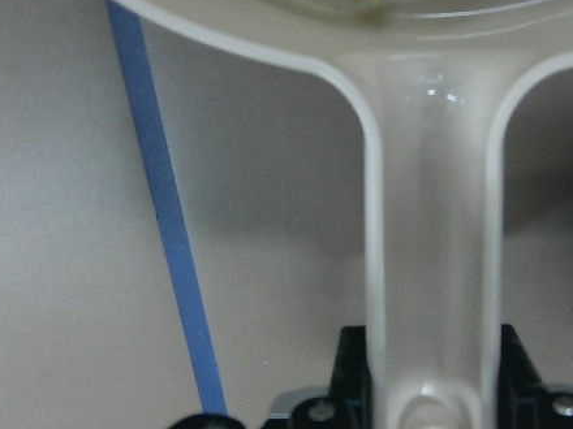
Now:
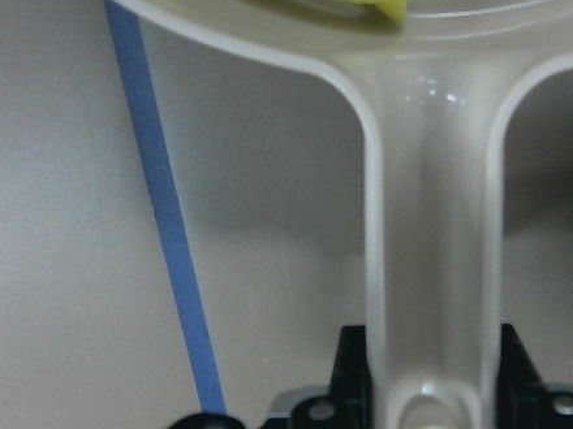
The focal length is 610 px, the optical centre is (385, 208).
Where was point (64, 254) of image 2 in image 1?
[65, 254]
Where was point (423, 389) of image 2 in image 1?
[423, 390]
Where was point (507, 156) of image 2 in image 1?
[507, 157]
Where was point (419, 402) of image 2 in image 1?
[419, 403]
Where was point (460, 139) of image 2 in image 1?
[459, 139]
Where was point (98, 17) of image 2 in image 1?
[100, 17]
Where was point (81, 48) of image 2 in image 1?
[83, 50]
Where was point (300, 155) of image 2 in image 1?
[300, 156]
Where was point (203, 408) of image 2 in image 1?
[204, 409]
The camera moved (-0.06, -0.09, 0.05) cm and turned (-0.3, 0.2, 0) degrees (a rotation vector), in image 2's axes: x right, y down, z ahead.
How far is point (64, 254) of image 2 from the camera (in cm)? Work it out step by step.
In image 1: (65, 254)
Lens distortion: small
Corrected for the turn = (65, 254) rotated by (0.3, -0.2, 0) degrees = (62, 251)
Parallax in y = 251 - 254 = -3 px, too small to triangulate
Depth by eye ≈ 21.7 cm
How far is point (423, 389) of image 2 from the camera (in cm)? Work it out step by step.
In image 1: (423, 390)
Lens distortion: small
Corrected for the turn = (423, 390) rotated by (0.3, -0.2, 0) degrees = (421, 386)
Parallax in y = 386 - 389 = -3 px, too small to triangulate
Depth by eye ≈ 15.3 cm
